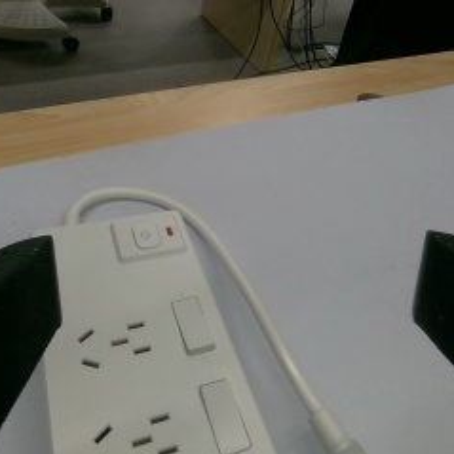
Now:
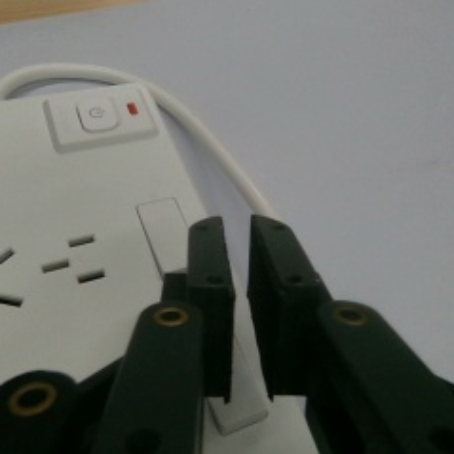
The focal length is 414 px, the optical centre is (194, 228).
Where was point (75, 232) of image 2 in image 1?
[131, 319]
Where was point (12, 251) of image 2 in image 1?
[92, 331]
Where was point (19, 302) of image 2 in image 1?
[97, 365]
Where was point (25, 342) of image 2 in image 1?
[102, 391]
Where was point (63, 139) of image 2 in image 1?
[124, 253]
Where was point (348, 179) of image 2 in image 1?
[324, 280]
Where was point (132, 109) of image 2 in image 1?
[169, 231]
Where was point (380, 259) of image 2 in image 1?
[344, 343]
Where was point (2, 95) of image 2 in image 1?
[78, 213]
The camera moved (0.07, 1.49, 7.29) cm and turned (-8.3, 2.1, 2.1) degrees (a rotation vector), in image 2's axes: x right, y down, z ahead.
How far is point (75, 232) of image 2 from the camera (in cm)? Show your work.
Match in image 1: (131, 319)
Lens distortion: small
Without the rotation = (131, 319) rotated by (8.3, -2.1, -2.1) degrees = (119, 260)
Disparity in x = 119 - 75 = 44 px
Pixels from centre = 119 - 194 = -75 px
Depth = (focal length * move right - pixels from centre * move ahead) / disparity = (414 * 0.07 - (-75) * 7.29) / 44 = (28.98 - (-546.75)) / 44 = 575.73 / 44 = 13.1 cm
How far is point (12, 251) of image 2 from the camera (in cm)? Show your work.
Match in image 1: (92, 331)
Lens distortion: small
Without the rotation = (92, 331) rotated by (8.3, -2.1, -2.1) degrees = (81, 274)
Disparity in x = 81 - 12 = 69 px
Pixels from centre = 81 - 194 = -113 px
Depth = (focal length * move right - pixels from centre * move ahead) / disparity = (414 * 0.07 - (-113) * 7.29) / 69 = (28.98 - (-823.77)) / 69 = 852.75 / 69 = 12.4 cm
